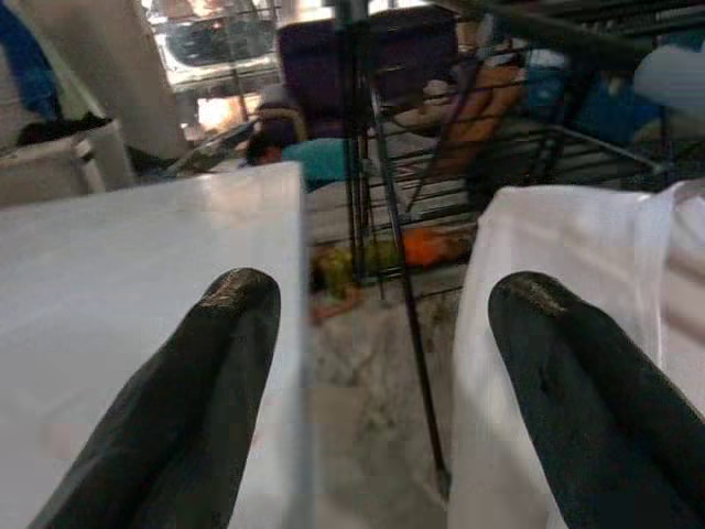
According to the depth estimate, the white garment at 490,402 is 48 centimetres from the camera.
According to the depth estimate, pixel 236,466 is 8 centimetres from the camera.
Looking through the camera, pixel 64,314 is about 30 centimetres away.
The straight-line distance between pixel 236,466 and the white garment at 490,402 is 45 centimetres.
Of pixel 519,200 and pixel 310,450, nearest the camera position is pixel 310,450.
